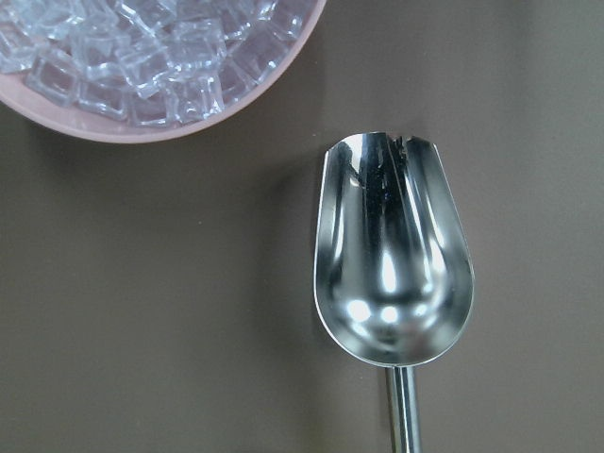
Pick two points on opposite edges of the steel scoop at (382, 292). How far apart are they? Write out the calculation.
Actual size ≈ 9.8 cm
Endpoints: (313, 292), (474, 292)
Apparent size = 474 - 313 = 161 px
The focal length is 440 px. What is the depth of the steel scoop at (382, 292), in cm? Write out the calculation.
Depth = focal length × actual size / apparent size = 440 × 9.8 / 161 = 26.8 cm
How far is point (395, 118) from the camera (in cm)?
29.3
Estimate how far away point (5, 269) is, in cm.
31.3
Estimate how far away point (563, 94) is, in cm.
28.9
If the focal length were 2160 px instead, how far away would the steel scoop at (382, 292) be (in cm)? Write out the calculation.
Depth = focal length × actual size / apparent size = 2160 × 9.8 / 161 = 131.5 cm
